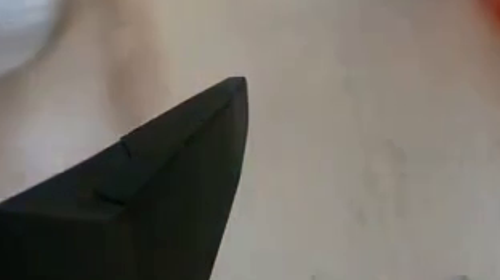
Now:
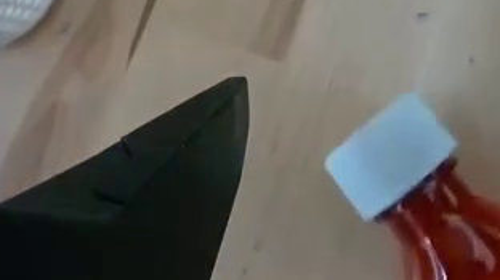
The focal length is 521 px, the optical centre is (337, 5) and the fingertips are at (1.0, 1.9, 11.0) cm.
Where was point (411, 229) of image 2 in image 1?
out of view
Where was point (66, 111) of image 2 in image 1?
[131, 62]
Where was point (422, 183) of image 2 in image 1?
out of view
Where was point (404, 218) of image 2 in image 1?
out of view
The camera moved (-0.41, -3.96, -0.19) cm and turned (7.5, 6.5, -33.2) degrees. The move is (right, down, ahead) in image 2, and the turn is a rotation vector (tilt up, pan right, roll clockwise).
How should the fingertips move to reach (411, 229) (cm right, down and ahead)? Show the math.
Match in image 1: out of view, so can't triangulate
Depth ≈ 13.7 cm
Right of the camera = (x - centre x) × depth / focal length = (411 - 337) × 13.7 / 521 = 1.9 cm
Down from the camera = (y - centre y) × depth / focal length = (229 - 5) × 13.7 / 521 = 5.9 cm
From the fingertips = (right, down, depth) - fingertips = (1.9, 5.9, 13.7) - (1.0, 1.9, 11.0) = (0.9, 4.0, 2.7) cm
Between the fingers? no
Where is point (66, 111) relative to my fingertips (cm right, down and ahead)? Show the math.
Match in image 1: (131, 62)
Lens distortion: small
Corrected for the turn = (131, 62) rotated by (-7.5, -6.5, 33.2) degrees = (43, -15)
Parallax in y = -15 - 111 = -126 px
Pixels from centre = -15 - 5 = -20 px
Depth = (focal length × move down - pixels from centre × move ahead) / parallax = (521 × (-3.96) - (-20) × (-0.19)) / (-126) = (-2063.16 - 3.8) / (-126) = -2066.96 / (-126) = 16.4 cm
Right of the camera = (x - centre x) × depth / focal length = (66 - 337) × 16.4 / 521 = -8.5 cm
Down from the camera = (y - centre y) × depth / focal length = (111 - 5) × 16.4 / 521 = 3.3 cm
From the fingertips = (right, down, depth) - fingertips = (-8.5, 3.3, 16.4) - (1.0, 1.9, 11.0) = (-9.5, 1.4, 5.4) cm
Between the fingers? no
